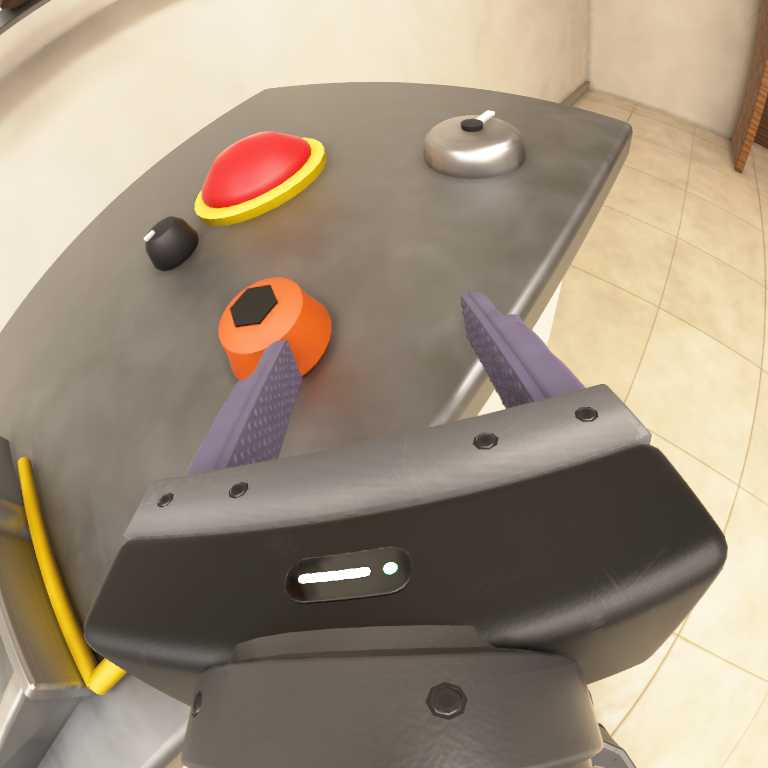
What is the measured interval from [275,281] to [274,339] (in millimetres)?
42

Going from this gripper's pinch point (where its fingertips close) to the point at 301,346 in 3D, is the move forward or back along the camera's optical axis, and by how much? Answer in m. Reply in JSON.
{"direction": "forward", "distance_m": 0.026}

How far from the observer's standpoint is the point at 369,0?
0.664m

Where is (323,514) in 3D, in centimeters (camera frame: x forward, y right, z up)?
(6.3, -1.0, -2.2)

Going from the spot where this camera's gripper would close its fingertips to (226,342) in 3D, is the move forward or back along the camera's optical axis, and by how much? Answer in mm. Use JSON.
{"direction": "forward", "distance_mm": 21}

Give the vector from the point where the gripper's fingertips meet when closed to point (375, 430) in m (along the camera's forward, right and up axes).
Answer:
(0.013, -0.001, -0.046)

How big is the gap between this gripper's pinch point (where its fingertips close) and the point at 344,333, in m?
0.053

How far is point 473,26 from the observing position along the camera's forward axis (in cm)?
98.5

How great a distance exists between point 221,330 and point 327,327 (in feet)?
0.209

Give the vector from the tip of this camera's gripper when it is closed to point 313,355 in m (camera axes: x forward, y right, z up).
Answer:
(0.033, -0.037, -0.006)

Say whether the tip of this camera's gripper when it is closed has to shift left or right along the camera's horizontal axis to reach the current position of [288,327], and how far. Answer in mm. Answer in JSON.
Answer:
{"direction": "left", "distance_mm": 48}

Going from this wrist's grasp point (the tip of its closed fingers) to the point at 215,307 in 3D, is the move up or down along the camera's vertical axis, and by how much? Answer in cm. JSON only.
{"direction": "up", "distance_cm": 3.7}

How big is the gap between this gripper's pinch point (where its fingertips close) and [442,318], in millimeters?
55

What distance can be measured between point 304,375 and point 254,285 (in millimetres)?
63

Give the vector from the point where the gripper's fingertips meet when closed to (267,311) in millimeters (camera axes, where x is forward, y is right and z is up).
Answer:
(15, -60, 17)

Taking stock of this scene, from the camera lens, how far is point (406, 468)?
68mm

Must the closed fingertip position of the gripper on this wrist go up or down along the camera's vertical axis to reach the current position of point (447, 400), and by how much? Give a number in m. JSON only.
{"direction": "down", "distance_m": 0.031}

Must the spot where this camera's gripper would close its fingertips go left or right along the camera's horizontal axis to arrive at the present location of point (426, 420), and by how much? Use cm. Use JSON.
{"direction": "right", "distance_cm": 2.5}

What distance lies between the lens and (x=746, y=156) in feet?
4.313

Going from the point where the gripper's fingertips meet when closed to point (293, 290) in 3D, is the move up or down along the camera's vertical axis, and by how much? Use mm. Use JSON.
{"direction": "up", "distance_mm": 32}
